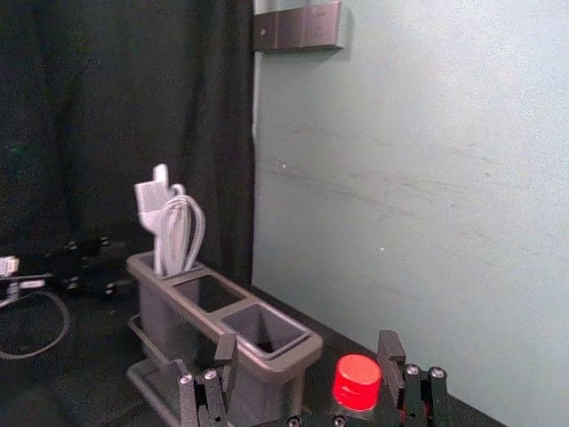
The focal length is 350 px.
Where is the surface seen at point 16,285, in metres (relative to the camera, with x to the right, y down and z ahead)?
(-0.320, 0.085, 0.415)

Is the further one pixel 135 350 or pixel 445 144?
pixel 445 144

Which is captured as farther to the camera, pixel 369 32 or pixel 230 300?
pixel 369 32

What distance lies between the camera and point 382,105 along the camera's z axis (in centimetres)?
75.6

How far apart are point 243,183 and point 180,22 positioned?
44.1cm

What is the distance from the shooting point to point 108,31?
0.77m

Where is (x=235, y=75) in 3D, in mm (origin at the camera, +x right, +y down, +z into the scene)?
(-132, -377, 946)

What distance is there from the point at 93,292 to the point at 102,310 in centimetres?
13.4

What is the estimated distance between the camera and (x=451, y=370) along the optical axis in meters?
0.76

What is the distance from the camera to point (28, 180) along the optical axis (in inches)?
29.67

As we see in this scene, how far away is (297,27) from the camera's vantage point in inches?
32.03

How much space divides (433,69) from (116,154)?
0.74 metres

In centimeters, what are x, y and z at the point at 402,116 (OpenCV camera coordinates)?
(24.8, -20.5, 73.3)

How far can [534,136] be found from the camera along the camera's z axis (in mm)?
588

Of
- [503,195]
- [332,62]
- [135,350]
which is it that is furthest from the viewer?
[332,62]

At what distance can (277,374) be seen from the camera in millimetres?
241

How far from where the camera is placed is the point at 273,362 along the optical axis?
0.25 meters

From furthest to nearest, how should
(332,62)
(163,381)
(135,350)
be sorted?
(332,62) > (135,350) > (163,381)

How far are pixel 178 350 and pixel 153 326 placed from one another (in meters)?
0.04

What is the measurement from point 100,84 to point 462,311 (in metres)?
0.94

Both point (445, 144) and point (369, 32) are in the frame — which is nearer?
point (445, 144)

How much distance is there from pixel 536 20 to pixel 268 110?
0.62 meters

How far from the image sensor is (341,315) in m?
0.93
